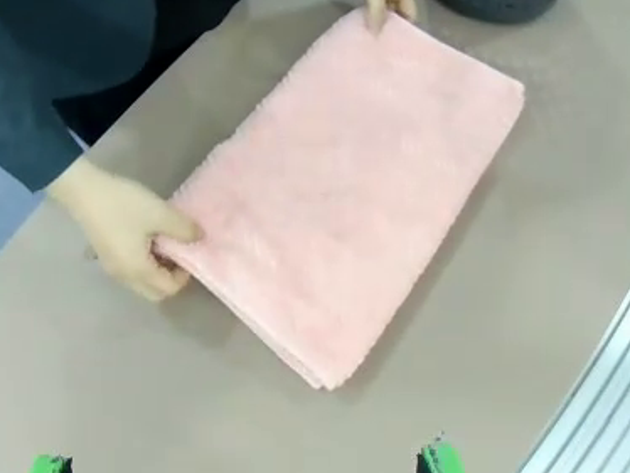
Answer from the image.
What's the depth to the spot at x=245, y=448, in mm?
569
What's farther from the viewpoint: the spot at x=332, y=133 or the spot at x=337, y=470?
spot at x=332, y=133
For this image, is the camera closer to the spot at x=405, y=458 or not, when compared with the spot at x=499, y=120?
yes
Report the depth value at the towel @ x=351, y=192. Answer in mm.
624
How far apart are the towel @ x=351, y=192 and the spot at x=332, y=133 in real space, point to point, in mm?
70
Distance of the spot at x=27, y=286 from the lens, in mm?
643
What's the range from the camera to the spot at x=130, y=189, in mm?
533
